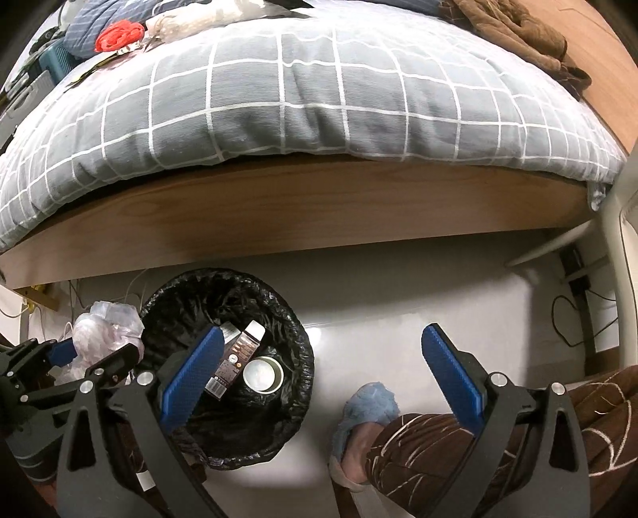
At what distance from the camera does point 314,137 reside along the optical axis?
0.517ft

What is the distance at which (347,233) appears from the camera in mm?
328

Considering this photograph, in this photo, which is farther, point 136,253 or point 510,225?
point 510,225

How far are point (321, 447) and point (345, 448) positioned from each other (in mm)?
117

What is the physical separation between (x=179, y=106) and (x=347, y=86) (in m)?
0.12

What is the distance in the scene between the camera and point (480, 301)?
0.60 metres

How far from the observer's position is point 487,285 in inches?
24.26

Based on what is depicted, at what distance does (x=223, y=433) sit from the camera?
0.28 metres

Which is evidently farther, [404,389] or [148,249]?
[404,389]

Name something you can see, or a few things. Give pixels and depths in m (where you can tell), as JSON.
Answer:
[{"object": "blue slipper", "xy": [367, 403], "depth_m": 0.444}, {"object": "brown carton", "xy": [239, 355], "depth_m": 0.432}, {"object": "brown trouser leg", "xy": [431, 446]}, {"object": "white cup", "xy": [263, 375], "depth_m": 0.443}, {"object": "grey checked duvet", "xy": [319, 100], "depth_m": 0.140}]

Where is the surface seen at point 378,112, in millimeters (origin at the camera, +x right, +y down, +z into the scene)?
(38, -105, 150)

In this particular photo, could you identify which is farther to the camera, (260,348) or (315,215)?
(260,348)

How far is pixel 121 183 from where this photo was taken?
17.9 cm

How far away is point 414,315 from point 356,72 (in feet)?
1.82

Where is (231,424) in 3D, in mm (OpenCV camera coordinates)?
(-155, 274, 320)

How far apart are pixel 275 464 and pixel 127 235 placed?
563 millimetres

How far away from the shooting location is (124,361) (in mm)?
115

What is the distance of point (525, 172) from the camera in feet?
0.78
